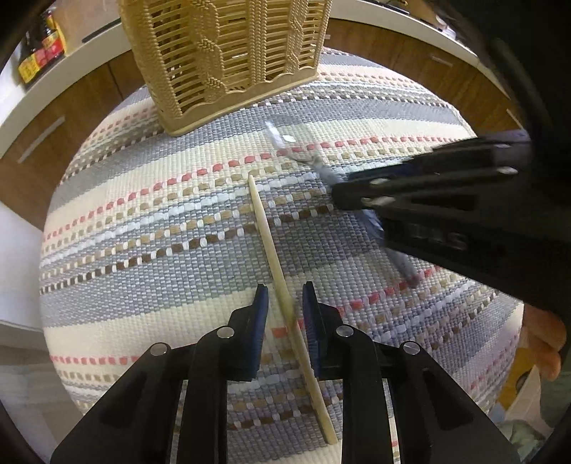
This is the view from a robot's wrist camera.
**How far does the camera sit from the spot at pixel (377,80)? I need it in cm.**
About 23.0 centimetres from the camera.

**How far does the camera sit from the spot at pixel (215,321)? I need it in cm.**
About 12.5 centimetres from the camera.

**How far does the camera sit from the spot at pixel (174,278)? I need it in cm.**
About 13.2 centimetres from the camera.

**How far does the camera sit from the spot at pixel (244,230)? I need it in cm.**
About 14.6 centimetres from the camera.

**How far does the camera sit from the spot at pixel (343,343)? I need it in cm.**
About 7.0 centimetres from the camera.

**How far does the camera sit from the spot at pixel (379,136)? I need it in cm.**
About 18.6 centimetres from the camera.

